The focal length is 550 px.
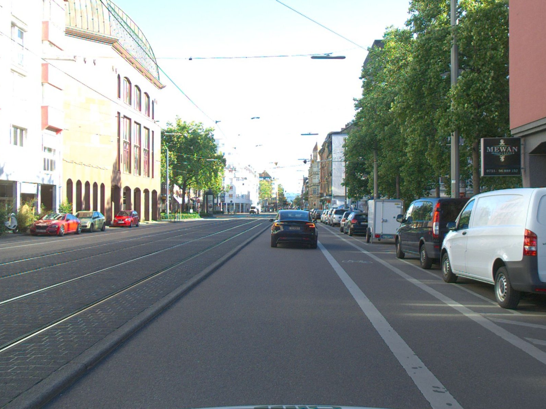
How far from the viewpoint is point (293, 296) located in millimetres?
9892

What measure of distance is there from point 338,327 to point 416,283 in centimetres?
518

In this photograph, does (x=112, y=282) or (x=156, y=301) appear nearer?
(x=156, y=301)

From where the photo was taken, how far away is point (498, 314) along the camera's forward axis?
8.48m

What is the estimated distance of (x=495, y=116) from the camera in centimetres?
2540

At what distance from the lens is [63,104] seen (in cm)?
3999

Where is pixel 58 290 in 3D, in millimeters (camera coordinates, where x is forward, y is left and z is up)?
(10034, 3917, -1490)

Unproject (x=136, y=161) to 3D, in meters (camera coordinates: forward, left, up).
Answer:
(59.89, 14.88, 4.52)

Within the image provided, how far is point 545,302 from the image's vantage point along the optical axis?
969cm

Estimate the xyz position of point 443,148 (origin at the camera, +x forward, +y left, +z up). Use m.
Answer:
(31.49, -9.71, 3.04)

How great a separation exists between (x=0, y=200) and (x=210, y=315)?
112 feet

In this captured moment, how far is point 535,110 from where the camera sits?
58.0ft

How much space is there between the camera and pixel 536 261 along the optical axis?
815cm

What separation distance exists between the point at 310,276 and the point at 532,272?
18.2 ft

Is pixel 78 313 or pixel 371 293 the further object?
pixel 371 293

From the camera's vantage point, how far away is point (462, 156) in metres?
31.4

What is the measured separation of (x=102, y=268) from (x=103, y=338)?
7.85 metres

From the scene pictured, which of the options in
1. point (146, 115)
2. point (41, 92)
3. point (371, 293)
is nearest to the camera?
point (371, 293)

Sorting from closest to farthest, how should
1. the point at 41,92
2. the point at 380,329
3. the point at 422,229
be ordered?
the point at 380,329, the point at 422,229, the point at 41,92

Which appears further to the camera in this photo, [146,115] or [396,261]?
[146,115]

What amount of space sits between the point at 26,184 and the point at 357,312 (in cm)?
3137

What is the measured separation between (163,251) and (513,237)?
43.5ft

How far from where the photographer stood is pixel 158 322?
7326 millimetres
